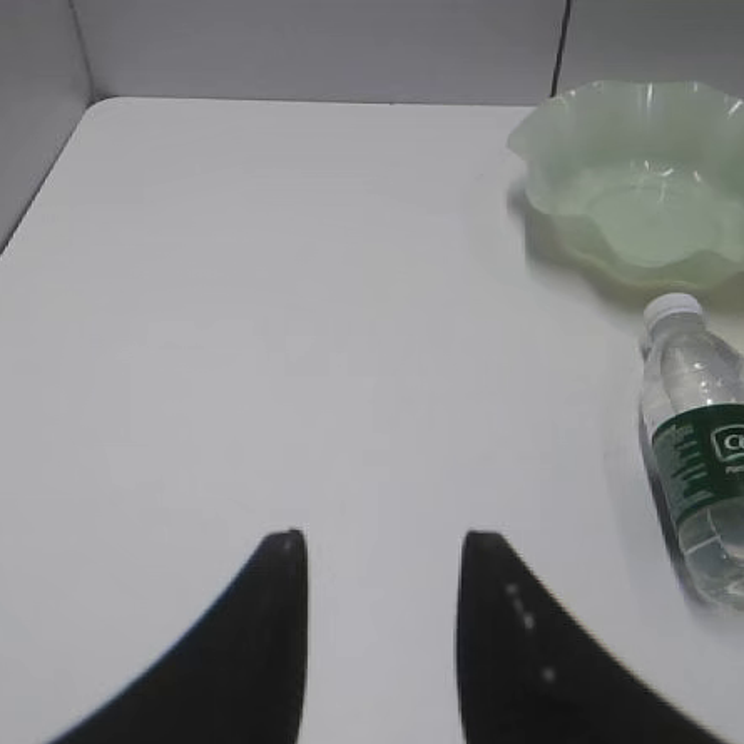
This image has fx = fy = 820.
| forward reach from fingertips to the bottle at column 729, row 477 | 22 centimetres |
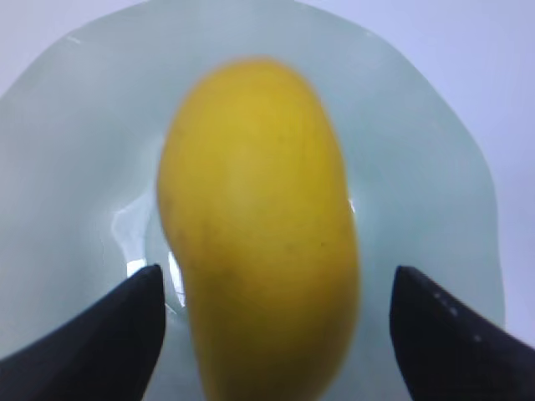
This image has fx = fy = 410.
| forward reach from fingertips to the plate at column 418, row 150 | 7 centimetres |
